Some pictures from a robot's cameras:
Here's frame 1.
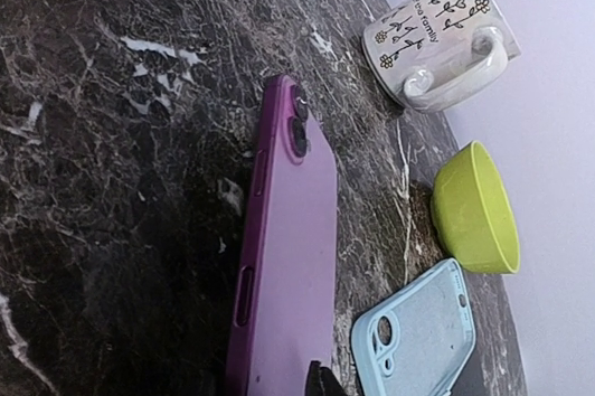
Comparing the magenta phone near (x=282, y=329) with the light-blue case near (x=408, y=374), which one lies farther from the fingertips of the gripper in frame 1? The light-blue case
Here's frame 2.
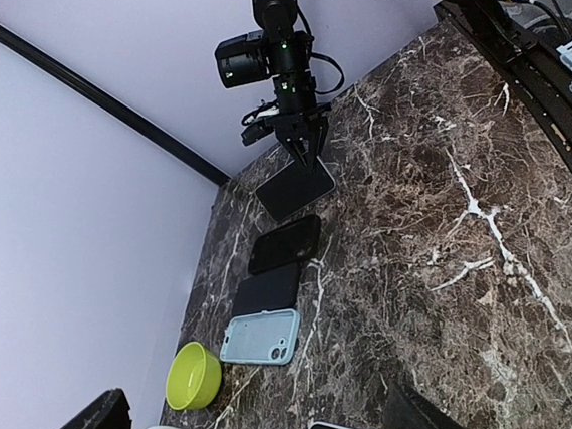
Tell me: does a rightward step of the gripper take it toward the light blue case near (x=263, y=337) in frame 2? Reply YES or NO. YES
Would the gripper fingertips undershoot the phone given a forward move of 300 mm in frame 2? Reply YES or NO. YES
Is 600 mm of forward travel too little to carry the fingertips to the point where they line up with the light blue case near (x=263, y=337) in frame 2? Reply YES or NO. NO
